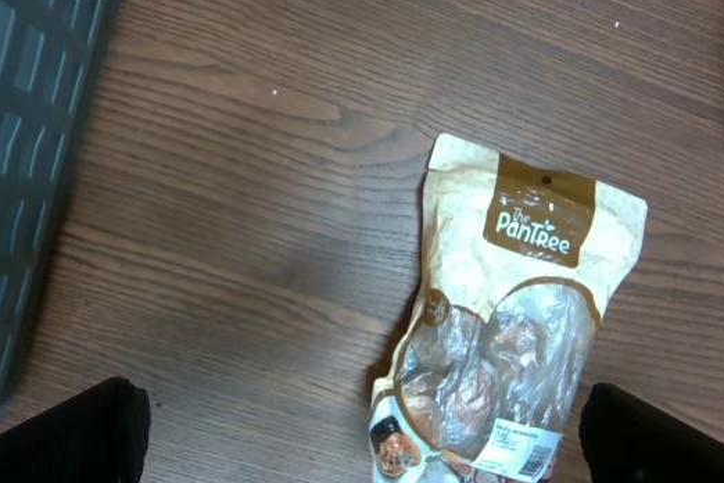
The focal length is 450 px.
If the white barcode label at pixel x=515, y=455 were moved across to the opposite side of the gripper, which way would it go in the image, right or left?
left
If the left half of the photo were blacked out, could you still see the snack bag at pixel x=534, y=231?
yes
